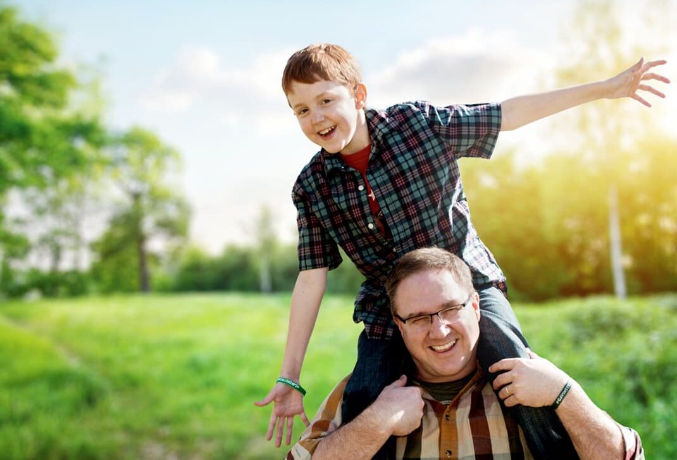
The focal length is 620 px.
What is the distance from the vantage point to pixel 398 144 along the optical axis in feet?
8.17

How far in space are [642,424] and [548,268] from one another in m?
14.6

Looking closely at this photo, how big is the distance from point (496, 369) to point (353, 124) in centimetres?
106

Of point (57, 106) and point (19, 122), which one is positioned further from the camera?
point (57, 106)

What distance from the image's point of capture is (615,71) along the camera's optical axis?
575 inches

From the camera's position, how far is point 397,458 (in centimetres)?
237

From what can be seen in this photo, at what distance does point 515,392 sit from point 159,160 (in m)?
27.2

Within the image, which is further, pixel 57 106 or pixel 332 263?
pixel 57 106

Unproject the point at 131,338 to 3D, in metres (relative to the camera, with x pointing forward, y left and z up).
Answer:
(15.51, 5.21, -2.72)

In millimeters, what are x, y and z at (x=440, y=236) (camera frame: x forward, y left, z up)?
(2502, -415, -27)

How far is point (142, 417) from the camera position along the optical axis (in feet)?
33.4

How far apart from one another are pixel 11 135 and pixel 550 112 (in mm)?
11515

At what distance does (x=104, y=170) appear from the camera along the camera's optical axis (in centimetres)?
2239

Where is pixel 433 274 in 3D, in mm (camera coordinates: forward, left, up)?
(2344, -360, -167)

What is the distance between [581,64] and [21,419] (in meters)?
14.0

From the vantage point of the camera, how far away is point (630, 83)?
2.39 m

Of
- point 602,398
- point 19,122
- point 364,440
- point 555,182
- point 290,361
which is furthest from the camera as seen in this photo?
point 555,182

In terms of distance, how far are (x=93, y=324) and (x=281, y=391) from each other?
1575 centimetres

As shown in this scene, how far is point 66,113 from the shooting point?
16062 mm

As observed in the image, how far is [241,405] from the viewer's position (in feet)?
32.6

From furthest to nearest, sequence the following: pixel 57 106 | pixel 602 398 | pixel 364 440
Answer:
pixel 57 106
pixel 602 398
pixel 364 440

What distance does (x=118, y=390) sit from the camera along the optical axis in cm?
1202

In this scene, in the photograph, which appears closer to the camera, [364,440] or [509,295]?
[364,440]
